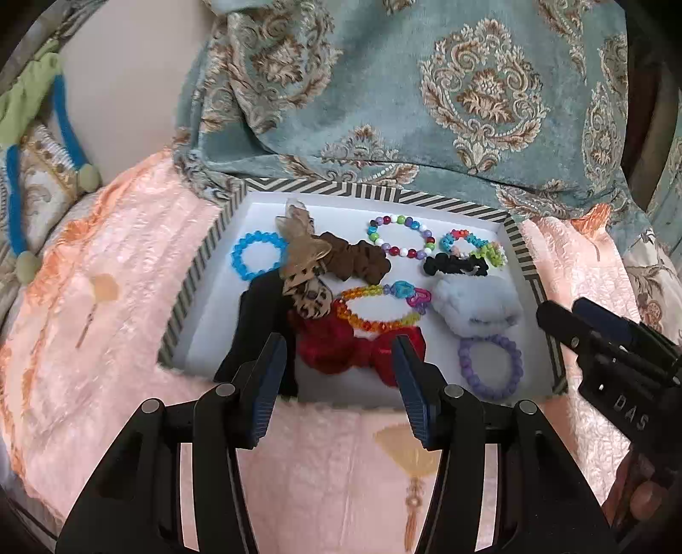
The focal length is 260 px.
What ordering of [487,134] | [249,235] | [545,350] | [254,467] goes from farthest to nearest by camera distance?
1. [487,134]
2. [249,235]
3. [545,350]
4. [254,467]

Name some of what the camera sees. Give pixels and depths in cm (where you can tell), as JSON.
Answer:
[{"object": "red bow", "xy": [360, 350], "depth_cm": 18.2}, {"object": "pale blue scrunchie", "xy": [475, 305], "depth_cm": 18.8}, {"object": "teal patterned cushion", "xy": [426, 94], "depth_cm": 28.0}, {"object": "rainbow bead bracelet", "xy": [375, 309]}, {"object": "purple bracelet", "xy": [490, 367]}, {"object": "blue bead bracelet", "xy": [258, 255]}]

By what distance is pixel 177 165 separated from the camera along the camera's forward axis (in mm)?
311

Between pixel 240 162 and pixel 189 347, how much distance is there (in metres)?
0.260

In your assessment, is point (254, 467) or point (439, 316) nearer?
point (254, 467)

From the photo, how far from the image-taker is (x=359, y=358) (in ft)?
0.591

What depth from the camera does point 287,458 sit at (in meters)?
0.149

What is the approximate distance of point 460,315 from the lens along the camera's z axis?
18.4 centimetres

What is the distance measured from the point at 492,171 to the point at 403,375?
36.5cm

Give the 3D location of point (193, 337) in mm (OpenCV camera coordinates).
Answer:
(-124, 50, 197)

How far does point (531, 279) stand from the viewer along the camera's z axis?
222 mm

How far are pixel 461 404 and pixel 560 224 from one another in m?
0.387

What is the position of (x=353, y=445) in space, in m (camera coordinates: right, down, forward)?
(0.011, 0.116, 0.158)

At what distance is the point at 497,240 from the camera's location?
28.8 cm

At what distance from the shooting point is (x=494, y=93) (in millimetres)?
259

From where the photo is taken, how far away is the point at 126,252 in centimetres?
25.8

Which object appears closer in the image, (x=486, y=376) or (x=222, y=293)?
(x=486, y=376)

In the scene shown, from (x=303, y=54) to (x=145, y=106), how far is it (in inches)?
12.98
